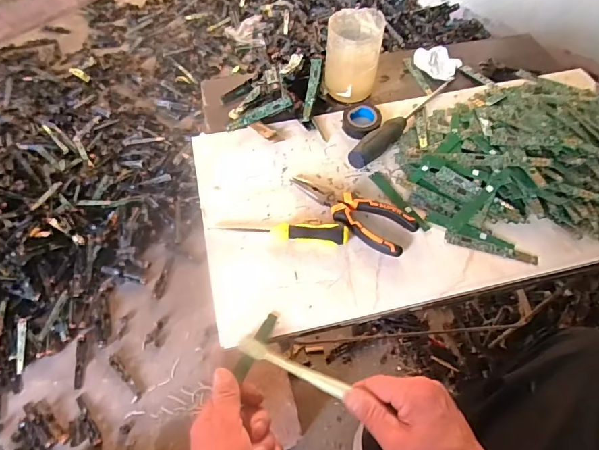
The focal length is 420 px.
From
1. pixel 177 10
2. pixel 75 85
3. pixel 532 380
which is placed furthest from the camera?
pixel 177 10

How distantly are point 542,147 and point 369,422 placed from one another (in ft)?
1.196

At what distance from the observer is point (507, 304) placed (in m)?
0.806

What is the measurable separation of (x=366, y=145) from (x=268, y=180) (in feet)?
0.412

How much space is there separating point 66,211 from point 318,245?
0.696m

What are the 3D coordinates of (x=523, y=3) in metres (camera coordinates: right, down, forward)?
(0.580, -0.576, 1.090)

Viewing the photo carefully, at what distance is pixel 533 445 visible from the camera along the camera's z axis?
0.360 metres

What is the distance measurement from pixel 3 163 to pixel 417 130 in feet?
3.288

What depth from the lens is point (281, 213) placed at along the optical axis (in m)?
0.489

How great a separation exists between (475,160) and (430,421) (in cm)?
30.4

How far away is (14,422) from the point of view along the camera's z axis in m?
0.750

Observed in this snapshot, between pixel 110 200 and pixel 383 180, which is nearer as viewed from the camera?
pixel 383 180

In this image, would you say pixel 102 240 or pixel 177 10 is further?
pixel 177 10

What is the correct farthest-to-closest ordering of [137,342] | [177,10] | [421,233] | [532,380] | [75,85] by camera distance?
1. [177,10]
2. [75,85]
3. [137,342]
4. [421,233]
5. [532,380]

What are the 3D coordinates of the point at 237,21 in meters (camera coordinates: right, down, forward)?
(-0.199, -0.645, 1.320)

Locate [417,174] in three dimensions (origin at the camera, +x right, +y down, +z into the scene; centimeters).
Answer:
(14.3, -6.1, 50.7)

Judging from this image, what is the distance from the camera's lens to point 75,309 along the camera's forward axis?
845mm

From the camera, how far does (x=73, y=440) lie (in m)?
0.729

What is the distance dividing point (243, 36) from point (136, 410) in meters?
1.082

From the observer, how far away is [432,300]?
441 millimetres

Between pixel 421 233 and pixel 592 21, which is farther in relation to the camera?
pixel 592 21

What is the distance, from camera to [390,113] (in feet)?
1.852

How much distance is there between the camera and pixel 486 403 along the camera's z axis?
1.320 feet
